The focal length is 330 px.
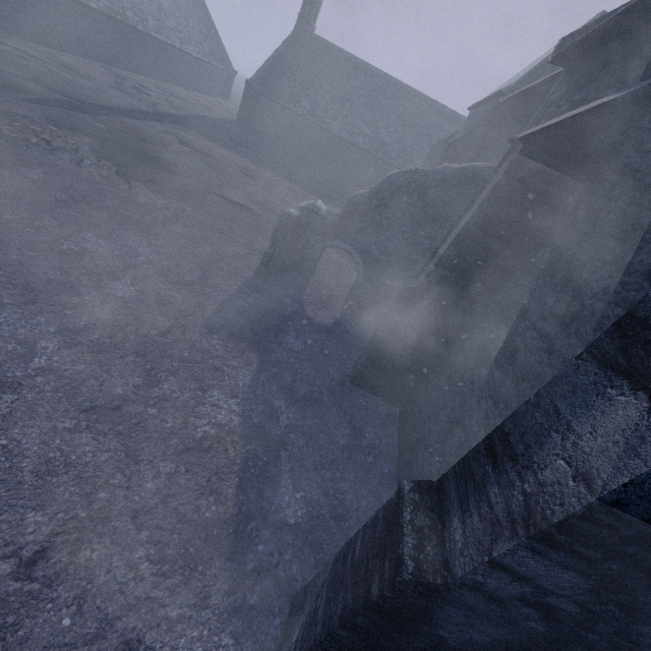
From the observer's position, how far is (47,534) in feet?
9.74

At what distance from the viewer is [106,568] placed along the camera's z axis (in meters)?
2.96

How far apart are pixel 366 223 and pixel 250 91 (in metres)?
27.4

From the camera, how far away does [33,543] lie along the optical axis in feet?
9.46

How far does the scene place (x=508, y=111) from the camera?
13.2 metres

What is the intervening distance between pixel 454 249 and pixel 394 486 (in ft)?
12.3

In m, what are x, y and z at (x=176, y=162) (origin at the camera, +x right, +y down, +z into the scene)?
(-5.93, -6.50, 12.95)

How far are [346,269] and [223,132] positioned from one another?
56.4 feet

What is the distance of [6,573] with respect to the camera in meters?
2.68

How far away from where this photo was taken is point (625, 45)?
5.08 metres

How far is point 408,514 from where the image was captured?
2008 mm

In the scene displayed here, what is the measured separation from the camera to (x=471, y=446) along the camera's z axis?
3.81 m

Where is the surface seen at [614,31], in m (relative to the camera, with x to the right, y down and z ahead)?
(4.64, -4.72, 5.22)

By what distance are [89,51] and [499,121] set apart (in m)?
27.4

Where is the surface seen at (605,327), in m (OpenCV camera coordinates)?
(2.47, 0.01, 2.87)

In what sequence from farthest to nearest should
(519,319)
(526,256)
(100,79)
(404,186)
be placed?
(100,79) → (404,186) → (526,256) → (519,319)

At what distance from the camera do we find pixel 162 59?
28.6m

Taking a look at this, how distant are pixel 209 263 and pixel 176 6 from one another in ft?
126

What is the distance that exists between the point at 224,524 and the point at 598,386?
3770 mm

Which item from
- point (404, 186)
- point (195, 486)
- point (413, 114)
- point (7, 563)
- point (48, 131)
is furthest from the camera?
point (413, 114)

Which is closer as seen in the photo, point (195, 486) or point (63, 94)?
point (195, 486)

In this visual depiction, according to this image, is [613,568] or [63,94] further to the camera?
[63,94]

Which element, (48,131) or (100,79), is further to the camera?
(100,79)
